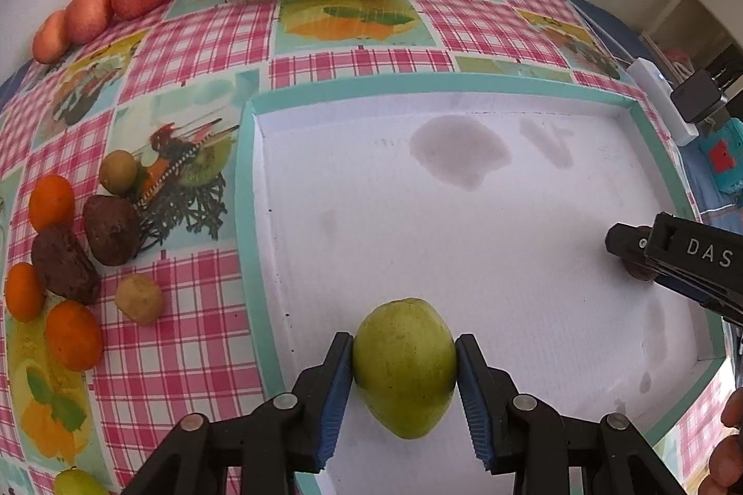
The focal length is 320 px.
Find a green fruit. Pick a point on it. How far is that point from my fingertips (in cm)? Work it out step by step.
Where the fingertips would meet: at (400, 340), depth ≈ 13.1 cm
Green fruit: at (402, 350), depth ≈ 9.8 cm
Ahead = object depth - fingertip depth = 9.8 - 13.1 = -3.3 cm
Right of the fingertips ≈ 0.1 cm
Down from the fingertips ≈ -0.5 cm
Straight-line distance = √(ahead² + right² + down²) = √((-3.3)² + 0.1² + (-0.5)²) = 3.3 cm
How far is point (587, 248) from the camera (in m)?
0.170
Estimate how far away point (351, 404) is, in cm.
12.6
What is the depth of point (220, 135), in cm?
15.3
